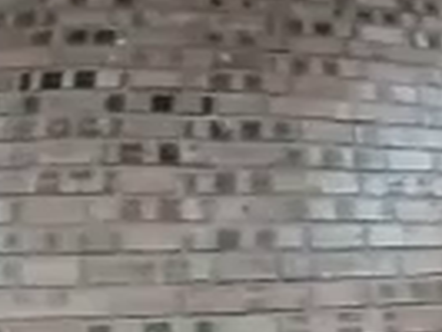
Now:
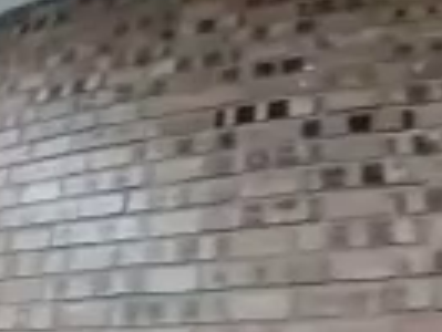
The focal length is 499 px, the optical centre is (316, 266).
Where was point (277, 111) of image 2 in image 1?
[83, 81]
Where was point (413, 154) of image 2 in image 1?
[208, 138]
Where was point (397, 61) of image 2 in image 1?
[205, 47]
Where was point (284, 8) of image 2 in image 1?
out of view
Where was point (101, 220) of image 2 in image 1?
out of view
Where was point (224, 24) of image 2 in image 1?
out of view
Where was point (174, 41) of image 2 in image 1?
out of view
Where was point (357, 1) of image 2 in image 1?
out of view
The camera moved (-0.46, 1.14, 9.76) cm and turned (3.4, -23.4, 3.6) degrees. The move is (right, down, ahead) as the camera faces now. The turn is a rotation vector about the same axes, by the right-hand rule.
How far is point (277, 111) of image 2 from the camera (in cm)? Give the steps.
In image 1: (83, 81)
Lens distortion: too large to triangulate
Depth by eye ≈ 102.0 cm
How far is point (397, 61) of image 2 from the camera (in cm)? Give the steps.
In image 1: (205, 47)
Lens distortion: too large to triangulate
Depth by eye ≈ 101.0 cm
